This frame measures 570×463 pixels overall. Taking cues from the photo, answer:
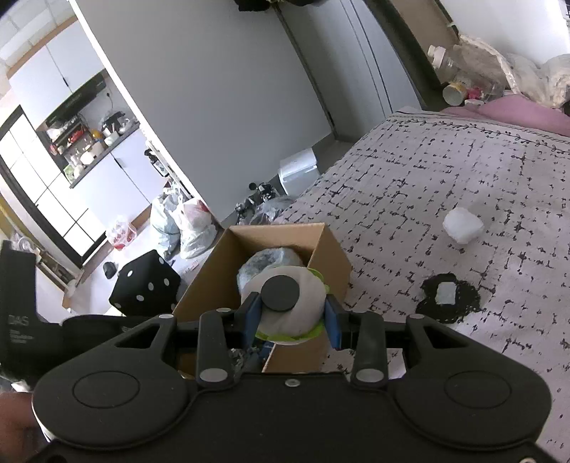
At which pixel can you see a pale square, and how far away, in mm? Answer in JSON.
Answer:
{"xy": [448, 297], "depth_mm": 226}

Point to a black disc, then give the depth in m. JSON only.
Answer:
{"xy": [280, 292], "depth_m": 0.133}

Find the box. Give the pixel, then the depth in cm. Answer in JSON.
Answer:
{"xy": [332, 255], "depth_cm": 27.7}

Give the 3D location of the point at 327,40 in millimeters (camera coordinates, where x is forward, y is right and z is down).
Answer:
(1073, 179, -985)

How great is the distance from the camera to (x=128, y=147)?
6.235 ft

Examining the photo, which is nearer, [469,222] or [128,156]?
[469,222]

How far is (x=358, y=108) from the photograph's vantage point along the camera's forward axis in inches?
51.61

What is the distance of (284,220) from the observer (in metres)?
0.458

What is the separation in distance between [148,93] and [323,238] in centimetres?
116.3

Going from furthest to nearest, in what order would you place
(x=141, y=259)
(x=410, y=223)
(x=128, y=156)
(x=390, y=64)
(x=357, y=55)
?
(x=128, y=156), (x=141, y=259), (x=357, y=55), (x=390, y=64), (x=410, y=223)

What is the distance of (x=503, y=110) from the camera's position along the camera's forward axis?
15.72 inches

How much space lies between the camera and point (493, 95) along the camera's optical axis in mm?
459

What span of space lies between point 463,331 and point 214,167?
1282mm

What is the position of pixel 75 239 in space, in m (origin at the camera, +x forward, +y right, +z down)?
(2.216, -2.388, 0.048)

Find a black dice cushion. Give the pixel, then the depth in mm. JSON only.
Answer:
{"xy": [146, 288], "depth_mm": 1027}

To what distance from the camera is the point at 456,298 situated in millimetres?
222

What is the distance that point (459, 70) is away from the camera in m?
0.509

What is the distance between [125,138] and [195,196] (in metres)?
1.224

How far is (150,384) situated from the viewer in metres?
0.048

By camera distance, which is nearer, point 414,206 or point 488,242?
point 488,242

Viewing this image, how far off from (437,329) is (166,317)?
93 millimetres
